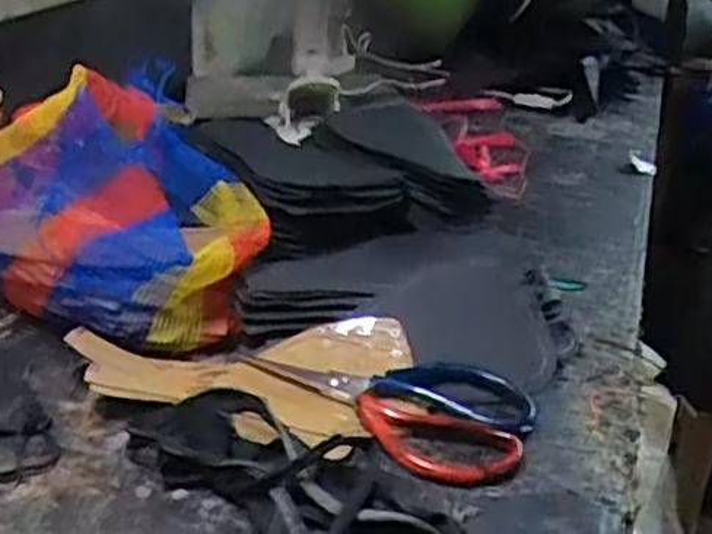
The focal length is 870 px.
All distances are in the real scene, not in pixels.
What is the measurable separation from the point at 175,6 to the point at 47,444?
758 millimetres

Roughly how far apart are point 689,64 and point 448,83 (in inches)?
16.63

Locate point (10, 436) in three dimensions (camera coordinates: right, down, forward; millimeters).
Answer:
(-207, 102, 515)

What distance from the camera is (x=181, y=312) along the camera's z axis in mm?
590

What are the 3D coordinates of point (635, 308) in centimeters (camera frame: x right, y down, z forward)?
(21.9, 3.3, 68.7)

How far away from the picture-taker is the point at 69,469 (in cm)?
49.6

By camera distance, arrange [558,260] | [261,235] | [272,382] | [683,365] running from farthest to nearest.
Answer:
1. [683,365]
2. [558,260]
3. [261,235]
4. [272,382]

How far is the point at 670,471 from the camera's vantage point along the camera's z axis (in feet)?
4.314

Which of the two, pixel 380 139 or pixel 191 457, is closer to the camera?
pixel 191 457

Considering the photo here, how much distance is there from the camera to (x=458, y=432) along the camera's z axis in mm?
530

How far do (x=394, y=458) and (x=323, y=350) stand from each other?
10.5 cm

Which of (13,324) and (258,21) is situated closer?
(13,324)

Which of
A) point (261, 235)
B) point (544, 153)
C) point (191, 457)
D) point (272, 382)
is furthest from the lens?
point (544, 153)

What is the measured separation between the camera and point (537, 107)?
3.885 feet

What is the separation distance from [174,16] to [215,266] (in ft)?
2.155

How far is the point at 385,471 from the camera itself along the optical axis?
1.655 feet

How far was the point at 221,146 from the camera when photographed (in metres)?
0.810

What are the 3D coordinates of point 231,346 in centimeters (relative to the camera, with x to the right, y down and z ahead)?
(-8.7, 5.5, 60.4)

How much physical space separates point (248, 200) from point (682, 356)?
0.789 m

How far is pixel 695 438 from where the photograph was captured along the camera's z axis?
4.222ft

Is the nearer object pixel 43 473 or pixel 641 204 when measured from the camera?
pixel 43 473

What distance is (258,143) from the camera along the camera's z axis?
33.34 inches

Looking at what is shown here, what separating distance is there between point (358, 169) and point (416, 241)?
0.332 feet
